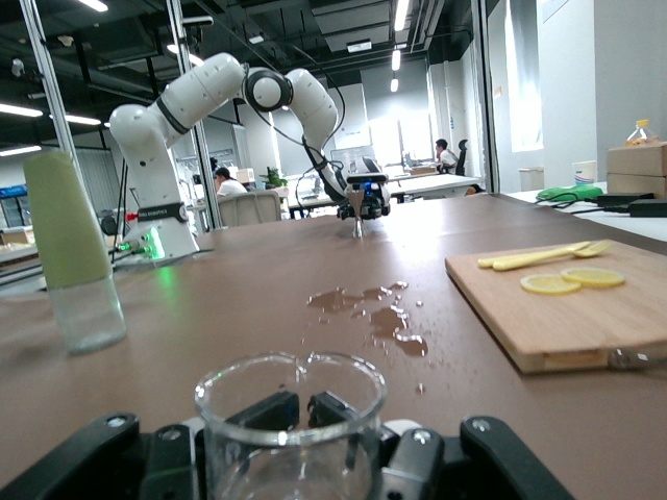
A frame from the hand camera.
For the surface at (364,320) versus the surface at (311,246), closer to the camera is the surface at (364,320).
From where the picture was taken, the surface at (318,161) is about 45.6 inches away.
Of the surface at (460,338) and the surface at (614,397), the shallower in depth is the surface at (614,397).
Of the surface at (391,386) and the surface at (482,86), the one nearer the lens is the surface at (391,386).
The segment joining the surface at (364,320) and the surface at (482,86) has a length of 51.7 inches.
